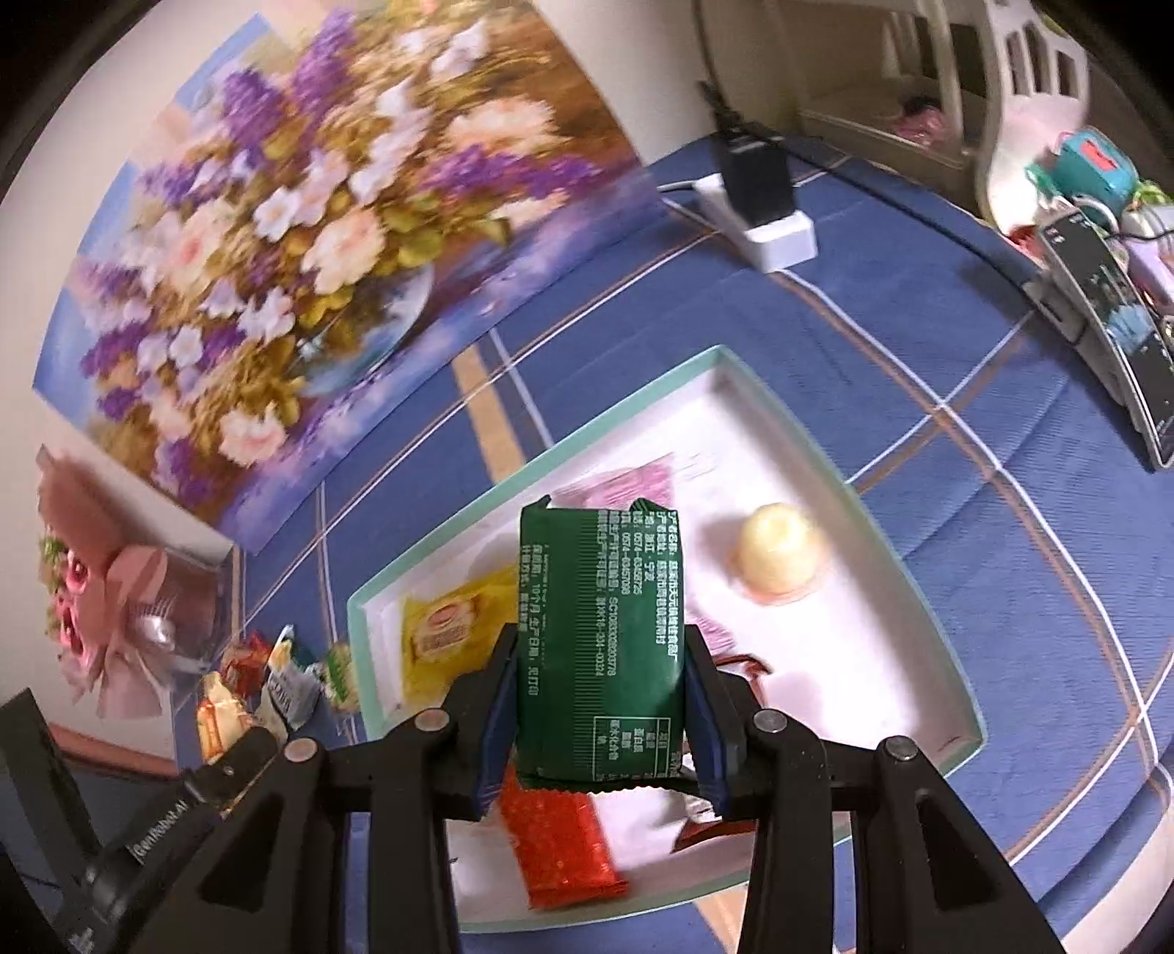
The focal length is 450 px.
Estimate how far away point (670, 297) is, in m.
0.29
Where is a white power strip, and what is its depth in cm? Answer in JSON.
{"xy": [780, 243], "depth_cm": 24.3}
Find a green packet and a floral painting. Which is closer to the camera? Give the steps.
Green packet: pixel (601, 594), depth ≈ 10.3 cm
Floral painting: pixel (360, 183), depth ≈ 24.0 cm
Depths: 10.3 < 24.0
Closer: green packet
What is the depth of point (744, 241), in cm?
26.2
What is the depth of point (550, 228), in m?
0.32
